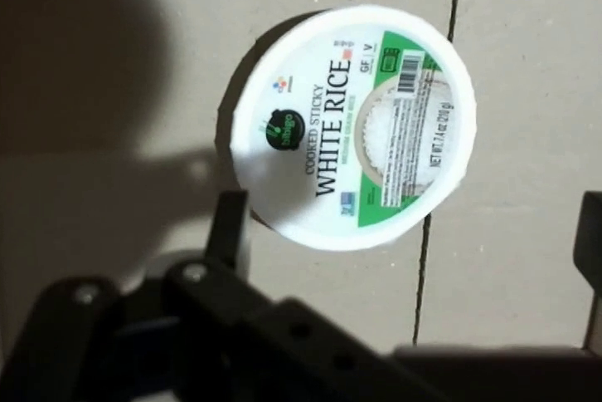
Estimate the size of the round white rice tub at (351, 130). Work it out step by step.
Actual size ≈ 14.6 cm
Edges: (216, 145), (476, 112)
Apparent size = √((476 − 216)² + (145 − 112)²) = 262 px
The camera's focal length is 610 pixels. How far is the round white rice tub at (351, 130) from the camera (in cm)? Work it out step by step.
Distance from the camera = focal length × actual size ÷ apparent size = 610 × 14.6 ÷ 262 = 34.0 cm
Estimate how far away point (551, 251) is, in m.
0.41
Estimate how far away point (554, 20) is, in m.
0.36
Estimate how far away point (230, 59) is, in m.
0.33
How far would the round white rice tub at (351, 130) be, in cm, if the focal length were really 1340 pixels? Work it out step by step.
Distance from the camera = focal length × actual size ÷ apparent size = 1340 × 14.6 ÷ 262 = 74.7 cm
